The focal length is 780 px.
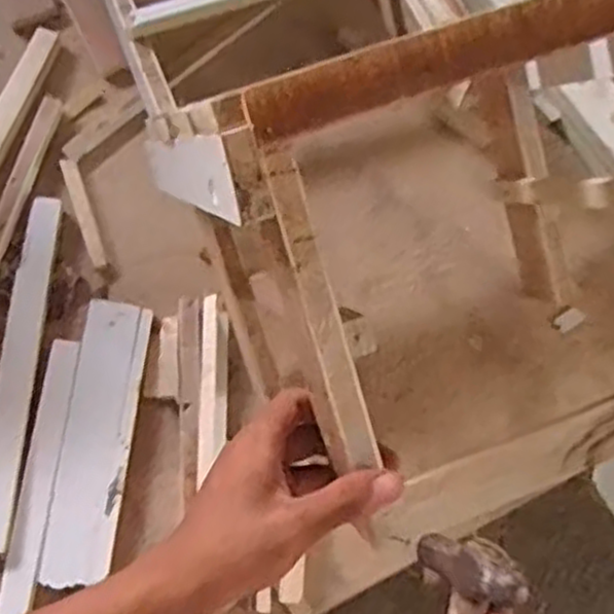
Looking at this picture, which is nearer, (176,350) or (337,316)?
(337,316)

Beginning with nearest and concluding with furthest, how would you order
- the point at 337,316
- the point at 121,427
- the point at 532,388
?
the point at 337,316, the point at 121,427, the point at 532,388

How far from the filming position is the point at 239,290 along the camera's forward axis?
0.625 metres

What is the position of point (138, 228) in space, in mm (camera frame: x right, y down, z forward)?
(-162, -75, 731)

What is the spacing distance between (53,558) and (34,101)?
0.437m

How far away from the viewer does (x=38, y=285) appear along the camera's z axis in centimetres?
68.2

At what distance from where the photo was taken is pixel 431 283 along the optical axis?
75.7cm

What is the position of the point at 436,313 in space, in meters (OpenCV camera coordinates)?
(0.119, 0.005, 0.750)

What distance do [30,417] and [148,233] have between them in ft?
0.680

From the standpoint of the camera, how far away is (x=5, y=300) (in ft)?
2.242

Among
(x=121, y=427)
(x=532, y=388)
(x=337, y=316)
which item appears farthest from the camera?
(x=532, y=388)

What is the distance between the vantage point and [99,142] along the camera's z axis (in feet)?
2.477

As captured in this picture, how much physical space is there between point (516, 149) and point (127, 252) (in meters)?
0.362

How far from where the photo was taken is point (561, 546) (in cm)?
143.4

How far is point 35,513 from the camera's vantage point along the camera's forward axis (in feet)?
2.040

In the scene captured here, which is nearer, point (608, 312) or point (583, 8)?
point (583, 8)

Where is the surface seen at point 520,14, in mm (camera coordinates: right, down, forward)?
(106, -148, 409)

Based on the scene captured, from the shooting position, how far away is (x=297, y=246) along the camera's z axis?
0.403 meters

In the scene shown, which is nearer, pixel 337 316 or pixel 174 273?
pixel 337 316

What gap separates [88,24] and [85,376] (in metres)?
0.389

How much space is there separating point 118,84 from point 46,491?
0.417 metres

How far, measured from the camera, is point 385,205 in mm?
784

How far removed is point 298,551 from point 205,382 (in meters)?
0.291
